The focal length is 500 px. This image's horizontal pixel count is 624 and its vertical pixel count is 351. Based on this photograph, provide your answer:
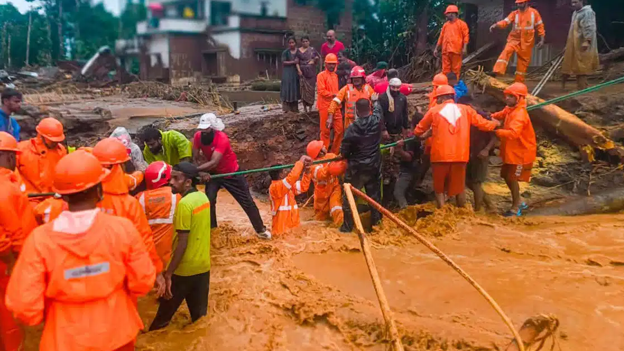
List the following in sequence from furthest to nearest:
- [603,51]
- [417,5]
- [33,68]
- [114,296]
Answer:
[33,68]
[417,5]
[603,51]
[114,296]

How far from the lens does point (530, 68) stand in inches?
496

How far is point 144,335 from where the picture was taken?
13.4 ft

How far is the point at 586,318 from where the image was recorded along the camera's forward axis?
151 inches

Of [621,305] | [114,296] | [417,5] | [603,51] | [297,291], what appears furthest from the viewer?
[417,5]

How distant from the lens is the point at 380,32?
18.7 meters

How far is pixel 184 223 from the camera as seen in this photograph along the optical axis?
3.70 m

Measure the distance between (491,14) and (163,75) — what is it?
1292 centimetres

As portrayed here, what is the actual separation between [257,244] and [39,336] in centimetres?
259

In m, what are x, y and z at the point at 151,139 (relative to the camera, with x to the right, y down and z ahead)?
(-1.81, -0.41, 5.67)

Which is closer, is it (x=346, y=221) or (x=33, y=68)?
(x=346, y=221)

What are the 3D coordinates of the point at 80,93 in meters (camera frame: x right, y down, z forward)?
(-8.73, -3.08, 18.95)

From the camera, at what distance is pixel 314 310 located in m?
4.27

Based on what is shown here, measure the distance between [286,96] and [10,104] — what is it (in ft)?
18.0

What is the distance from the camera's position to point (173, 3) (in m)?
15.4

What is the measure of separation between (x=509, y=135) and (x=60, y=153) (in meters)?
5.10

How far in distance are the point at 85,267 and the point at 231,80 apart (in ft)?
62.9

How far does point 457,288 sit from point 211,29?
1822cm

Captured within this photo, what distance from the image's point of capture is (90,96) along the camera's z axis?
18.1 m

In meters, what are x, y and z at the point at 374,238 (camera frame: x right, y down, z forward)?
(0.78, 0.78, 6.25)

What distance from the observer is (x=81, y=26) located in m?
13.9

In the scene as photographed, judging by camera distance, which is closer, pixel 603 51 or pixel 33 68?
pixel 603 51

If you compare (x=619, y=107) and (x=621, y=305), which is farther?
(x=619, y=107)
